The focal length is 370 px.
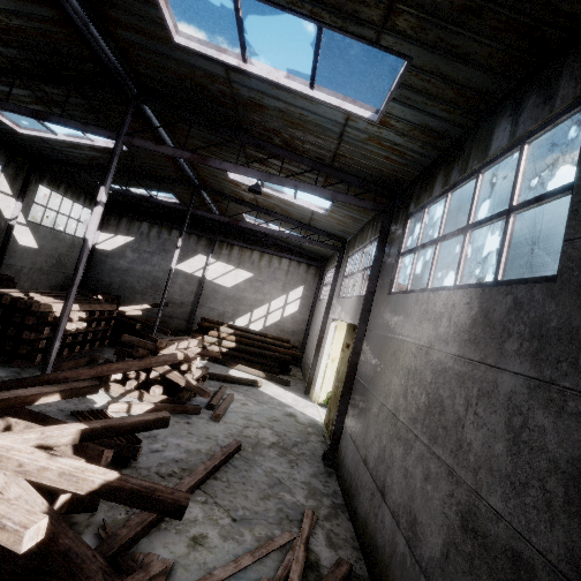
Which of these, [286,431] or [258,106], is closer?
[258,106]

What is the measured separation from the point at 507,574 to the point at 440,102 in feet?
21.1

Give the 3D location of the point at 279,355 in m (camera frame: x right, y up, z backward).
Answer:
(-0.58, -3.68, -21.45)

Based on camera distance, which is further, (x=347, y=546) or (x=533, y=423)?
(x=347, y=546)

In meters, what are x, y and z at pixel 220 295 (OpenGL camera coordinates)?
(-4.83, -0.29, -26.07)

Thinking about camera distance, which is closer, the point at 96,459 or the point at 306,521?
the point at 96,459

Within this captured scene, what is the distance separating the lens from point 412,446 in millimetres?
5772

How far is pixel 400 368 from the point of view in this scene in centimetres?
703

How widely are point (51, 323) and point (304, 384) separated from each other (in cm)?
1245

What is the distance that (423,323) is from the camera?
6449 millimetres

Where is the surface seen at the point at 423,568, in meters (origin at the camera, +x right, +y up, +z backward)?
(1.65, -3.42, -4.68)

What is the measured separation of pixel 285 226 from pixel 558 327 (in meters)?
18.2

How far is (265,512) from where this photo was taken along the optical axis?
7360 mm

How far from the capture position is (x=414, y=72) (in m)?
5.67

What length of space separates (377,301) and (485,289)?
17.0 ft

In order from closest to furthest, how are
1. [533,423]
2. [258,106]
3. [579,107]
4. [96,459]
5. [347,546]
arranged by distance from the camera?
[533,423] < [579,107] < [96,459] < [347,546] < [258,106]

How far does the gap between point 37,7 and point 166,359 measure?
309 inches

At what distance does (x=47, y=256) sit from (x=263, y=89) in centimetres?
1926

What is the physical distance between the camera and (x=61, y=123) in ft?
33.7

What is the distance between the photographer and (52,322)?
42.9 ft

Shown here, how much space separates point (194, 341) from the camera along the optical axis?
13807 millimetres

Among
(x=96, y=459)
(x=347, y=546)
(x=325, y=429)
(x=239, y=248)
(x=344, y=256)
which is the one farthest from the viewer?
(x=239, y=248)

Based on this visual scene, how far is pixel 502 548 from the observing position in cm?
345
